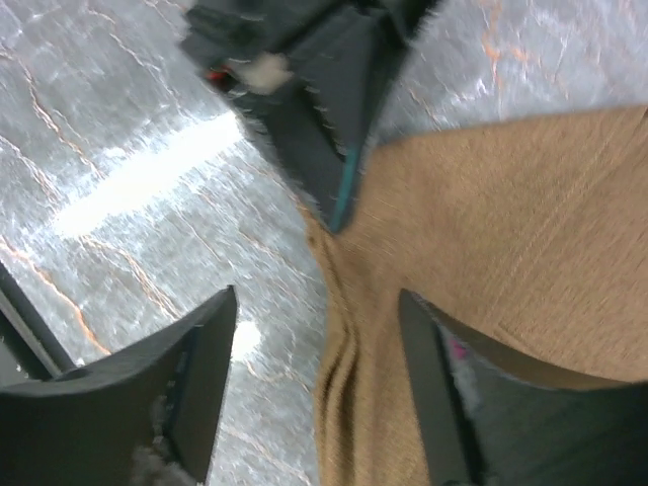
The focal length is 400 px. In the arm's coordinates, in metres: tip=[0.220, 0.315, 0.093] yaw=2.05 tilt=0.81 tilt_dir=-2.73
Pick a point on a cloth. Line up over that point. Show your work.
Cloth: pixel (513, 223)
Spot straight below the gripper: (308, 272)
Error right in the picture ≈ 0.123 m
Error up in the picture ≈ 0.027 m
Picture right, in the arm's axes = (cos(yaw), sin(yaw)) = (cos(2.05), sin(2.05)) = (-0.461, 0.887)
Picture up, in the arm's axes = (-sin(yaw), cos(yaw)) = (-0.887, -0.461)
Move = error right × picture right + error up × picture up = 0.123 × (-0.461, 0.887) + 0.027 × (-0.887, -0.461) = (-0.081, 0.097) m
Target = tip + move = (0.220, 0.315) + (-0.081, 0.097) = (0.139, 0.412) m
Length of the move = √((-0.081)² + 0.097²) = 0.126 m
Lined up before the move (within 0.02 m)? 0.126 ≥ 0.02, so no
